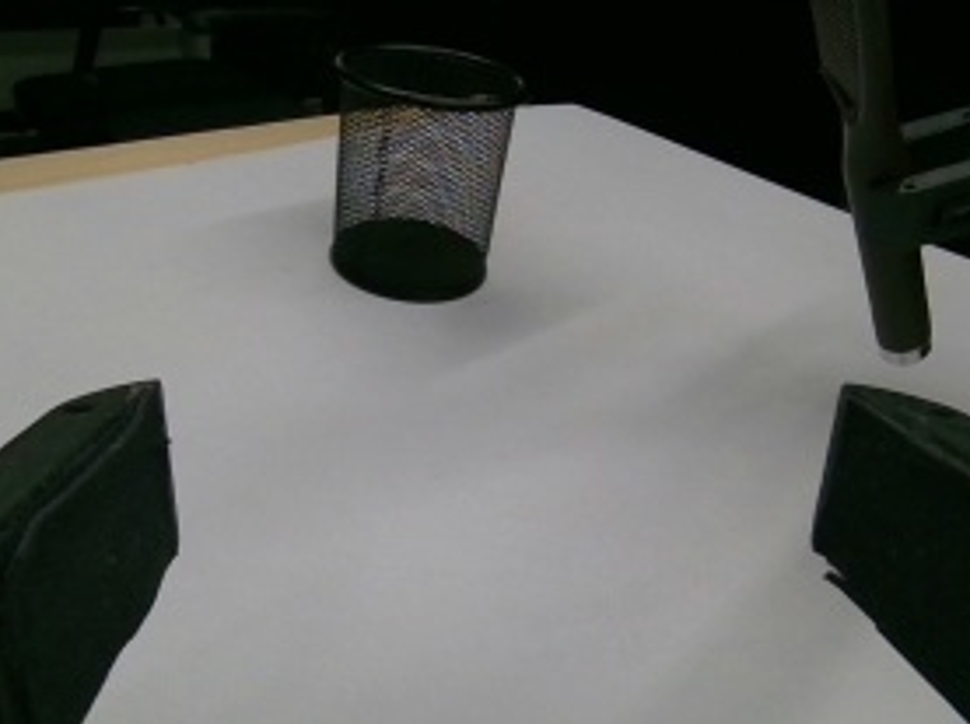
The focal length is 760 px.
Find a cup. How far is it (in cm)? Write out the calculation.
Location: (435, 253)
Opposite edges: (422, 302), (431, 47)
Apparent size = √((431 − 422)² + (302 − 47)²) = 255 px
True size ≈ 12.8 cm
Depth = focal length × true size / apparent size = 760 × 12.8 / 255 = 38.1 cm
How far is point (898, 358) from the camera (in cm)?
29.4
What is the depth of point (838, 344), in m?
0.409
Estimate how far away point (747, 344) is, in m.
0.394
